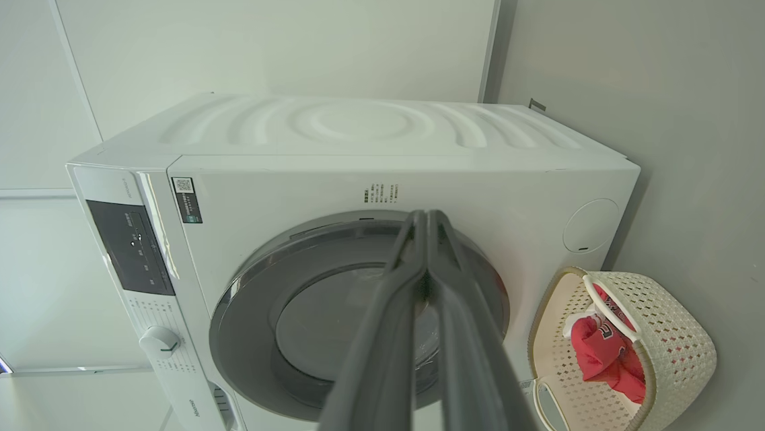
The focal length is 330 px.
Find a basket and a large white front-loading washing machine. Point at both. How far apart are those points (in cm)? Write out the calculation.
Basket: pixel (673, 346), depth ≈ 39.7 cm
Large white front-loading washing machine: pixel (249, 196), depth ≈ 41.5 cm
Gap in the image plane ≈ 56.3 cm
Depth gap = 41.5 - 39.7 = 1.8 cm
Straight-line distance = √(gap in the image plane² + depth gap²) = √(56.3² + 1.8²) = 56.3 cm
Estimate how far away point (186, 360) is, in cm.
52.6
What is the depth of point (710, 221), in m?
0.42
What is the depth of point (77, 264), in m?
1.04
